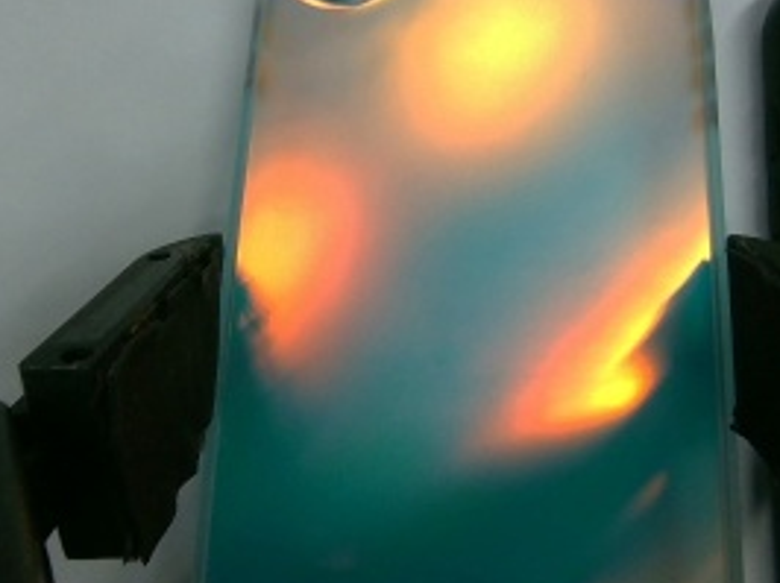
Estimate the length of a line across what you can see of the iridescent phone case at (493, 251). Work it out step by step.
Physical size ≈ 6.7 cm
Edges: (238, 251), (708, 251)
Size in the image = 708 - 238 = 470 px
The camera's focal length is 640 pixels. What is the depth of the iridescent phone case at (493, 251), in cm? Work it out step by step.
Depth = focal length × physical size / size in the image = 640 × 6.7 / 470 = 9.1 cm
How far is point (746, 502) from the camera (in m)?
0.087
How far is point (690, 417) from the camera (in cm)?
8.5
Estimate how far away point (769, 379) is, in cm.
8.0
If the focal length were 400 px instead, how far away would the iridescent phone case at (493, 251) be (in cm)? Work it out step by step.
Depth = focal length × physical size / size in the image = 400 × 6.7 / 470 = 5.7 cm
